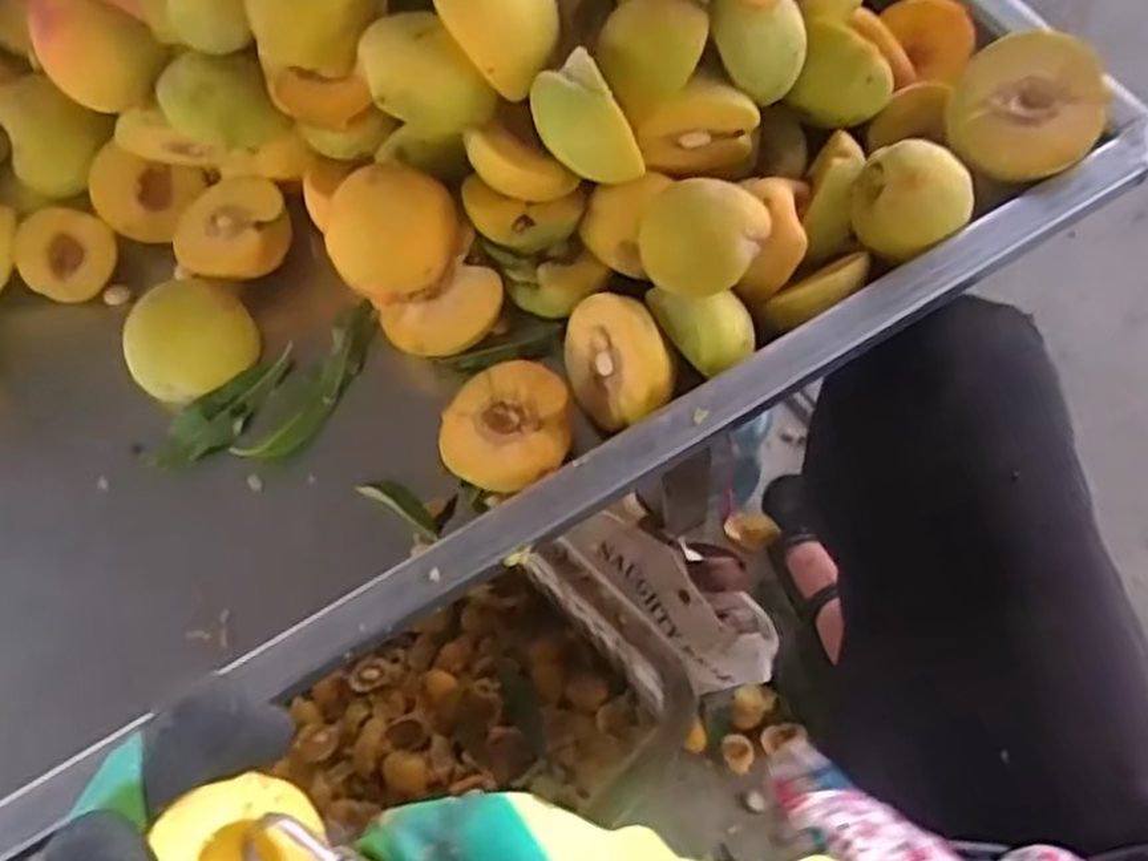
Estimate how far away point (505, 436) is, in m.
0.413
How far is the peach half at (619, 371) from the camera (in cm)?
42.7
